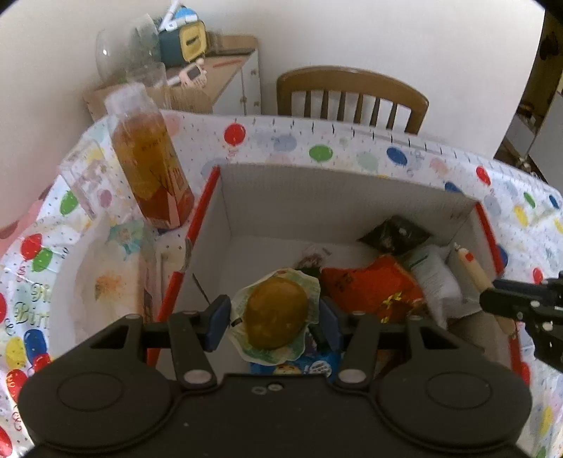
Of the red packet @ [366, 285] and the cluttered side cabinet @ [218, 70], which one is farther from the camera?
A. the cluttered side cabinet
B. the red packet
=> A
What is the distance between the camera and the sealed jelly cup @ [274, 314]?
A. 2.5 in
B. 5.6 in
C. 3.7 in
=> B
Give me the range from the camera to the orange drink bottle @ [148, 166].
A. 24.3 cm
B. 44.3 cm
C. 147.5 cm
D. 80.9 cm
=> A
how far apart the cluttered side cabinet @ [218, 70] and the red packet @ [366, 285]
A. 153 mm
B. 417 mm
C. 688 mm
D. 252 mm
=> C
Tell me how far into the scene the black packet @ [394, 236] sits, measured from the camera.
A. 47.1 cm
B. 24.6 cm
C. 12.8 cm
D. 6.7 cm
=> B
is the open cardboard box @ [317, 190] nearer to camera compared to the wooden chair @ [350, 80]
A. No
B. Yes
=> B
